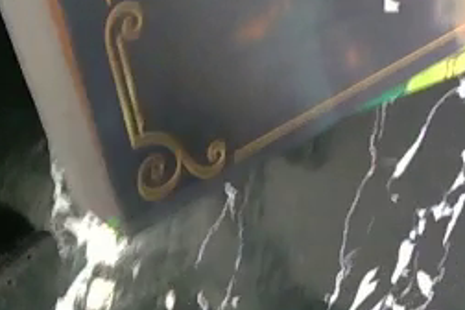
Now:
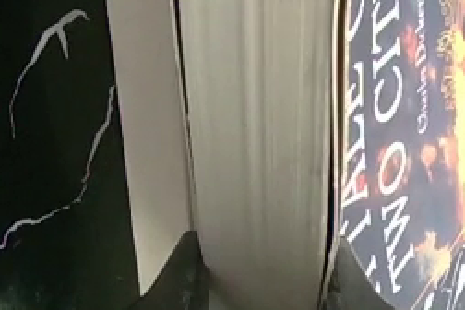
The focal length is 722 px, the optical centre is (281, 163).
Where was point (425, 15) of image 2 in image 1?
out of view
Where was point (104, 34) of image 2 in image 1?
out of view
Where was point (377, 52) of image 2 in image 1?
out of view
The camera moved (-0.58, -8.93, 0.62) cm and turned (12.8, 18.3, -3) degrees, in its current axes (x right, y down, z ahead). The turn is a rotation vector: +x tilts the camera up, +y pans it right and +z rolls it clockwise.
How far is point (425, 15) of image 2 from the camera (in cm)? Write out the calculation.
Match in image 1: out of view, so can't triangulate
Depth ~ 16.4 cm
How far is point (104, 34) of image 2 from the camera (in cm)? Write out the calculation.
Match in image 1: out of view, so can't triangulate
Depth ~ 14.4 cm
